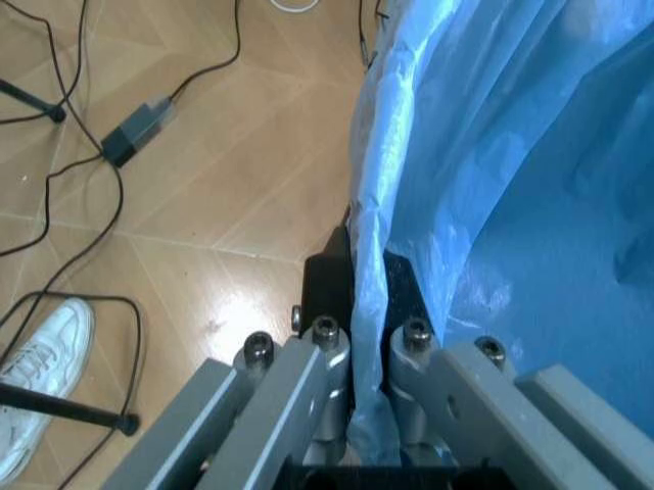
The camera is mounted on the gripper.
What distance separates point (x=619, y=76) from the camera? It's roughly 17 cm from the lens.
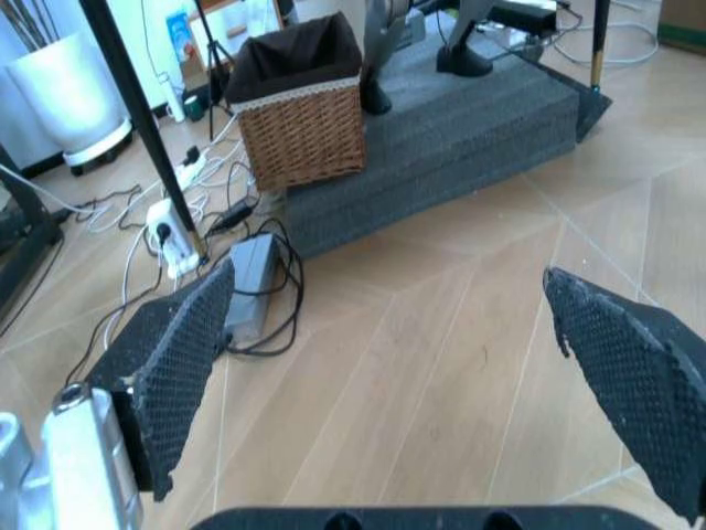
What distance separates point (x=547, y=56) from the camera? It's roughly 131 cm from the lens.
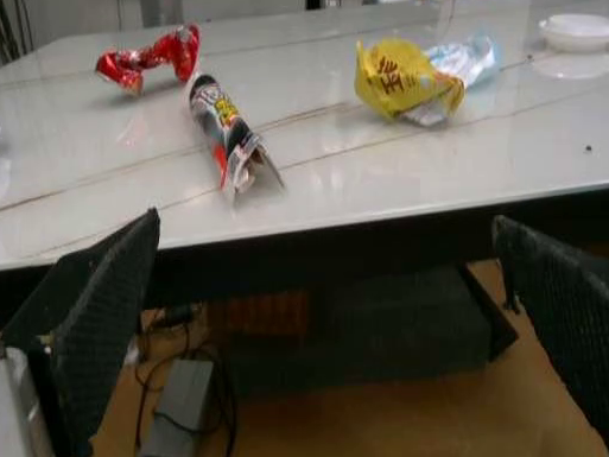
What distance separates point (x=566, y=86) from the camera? It's roughly 40 cm from the lens.
